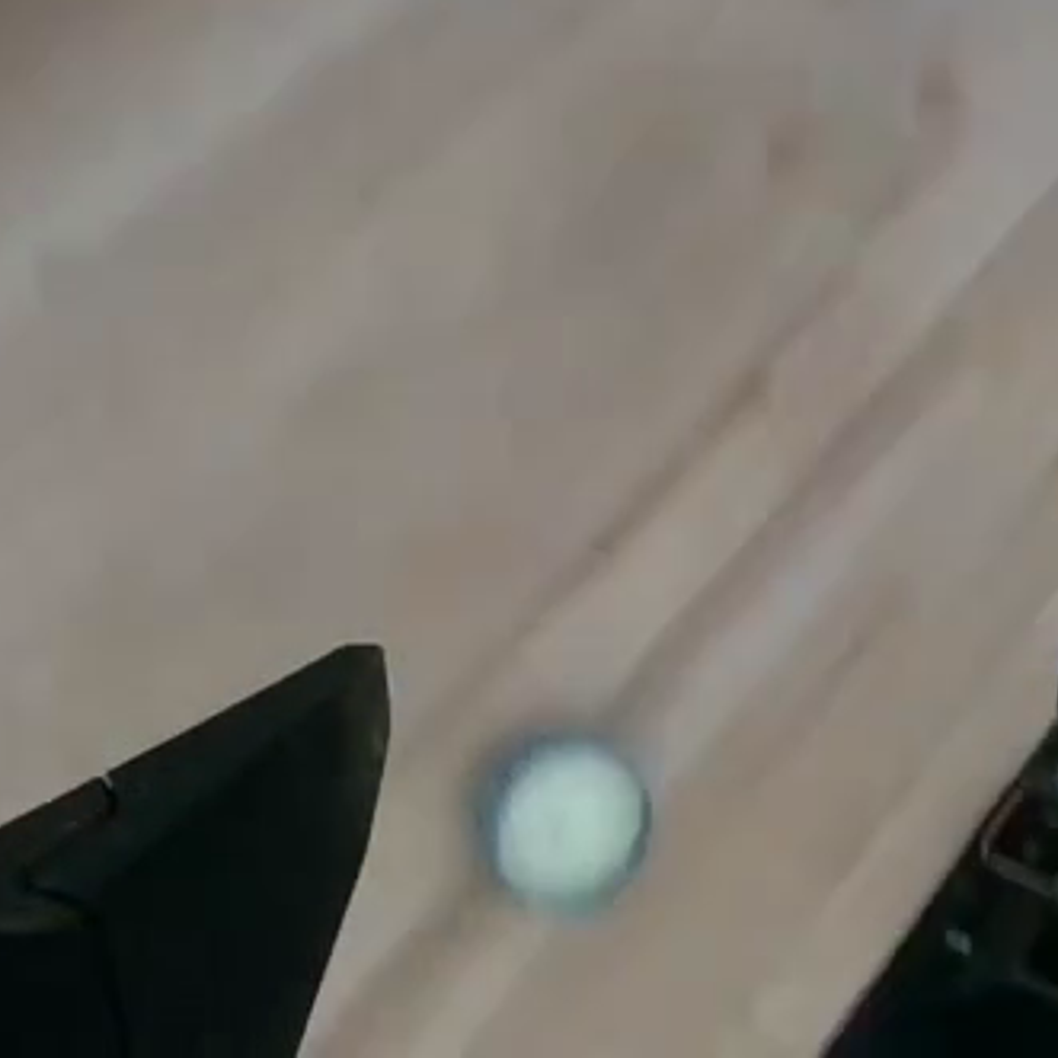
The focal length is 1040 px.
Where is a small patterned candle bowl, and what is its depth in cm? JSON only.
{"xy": [560, 819], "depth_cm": 35.4}
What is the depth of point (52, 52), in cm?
31.4
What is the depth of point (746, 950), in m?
0.423
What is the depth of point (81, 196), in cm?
31.8
